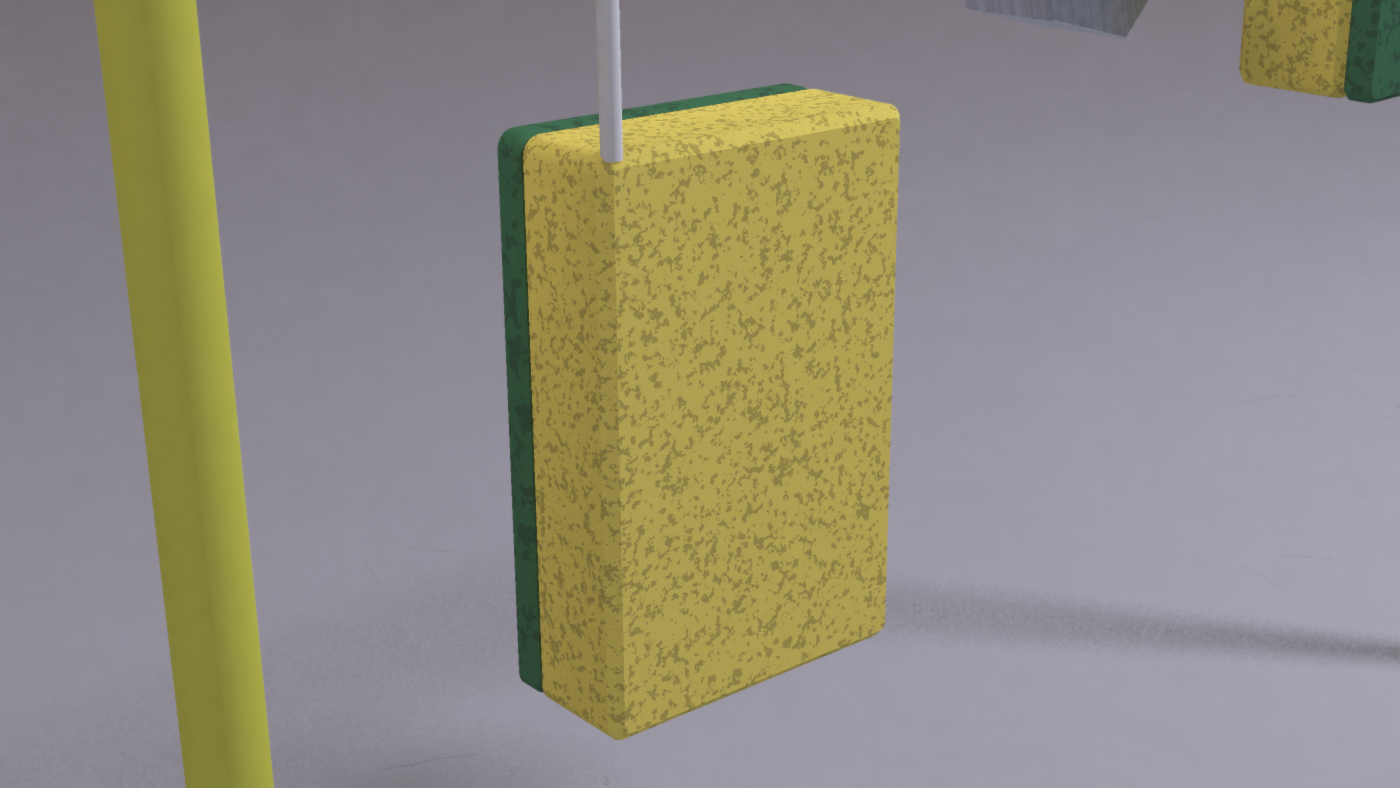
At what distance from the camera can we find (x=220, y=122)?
1.551 meters

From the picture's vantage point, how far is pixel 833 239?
12.28 inches

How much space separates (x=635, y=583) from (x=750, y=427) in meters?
0.032

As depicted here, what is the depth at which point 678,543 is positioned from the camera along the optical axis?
30.7 cm

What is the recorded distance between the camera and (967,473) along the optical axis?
2.709ft

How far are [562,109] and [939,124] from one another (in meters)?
0.313

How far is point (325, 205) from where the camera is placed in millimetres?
1286

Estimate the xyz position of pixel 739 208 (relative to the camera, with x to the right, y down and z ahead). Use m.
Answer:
(0.006, -0.029, 0.297)

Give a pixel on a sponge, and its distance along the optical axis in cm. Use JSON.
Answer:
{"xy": [698, 394], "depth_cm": 30.1}

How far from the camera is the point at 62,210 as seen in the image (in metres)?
1.281

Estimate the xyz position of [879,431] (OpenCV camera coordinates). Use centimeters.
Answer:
(3.1, 0.7, 33.1)

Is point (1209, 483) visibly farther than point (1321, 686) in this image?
Yes

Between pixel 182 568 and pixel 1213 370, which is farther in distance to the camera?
pixel 1213 370

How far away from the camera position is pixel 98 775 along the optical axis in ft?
1.964

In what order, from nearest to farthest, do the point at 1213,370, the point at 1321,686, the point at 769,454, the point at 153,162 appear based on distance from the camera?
the point at 153,162, the point at 769,454, the point at 1321,686, the point at 1213,370

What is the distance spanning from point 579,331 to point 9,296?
0.887 metres

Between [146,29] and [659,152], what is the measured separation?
8.6 centimetres

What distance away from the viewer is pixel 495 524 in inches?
30.69
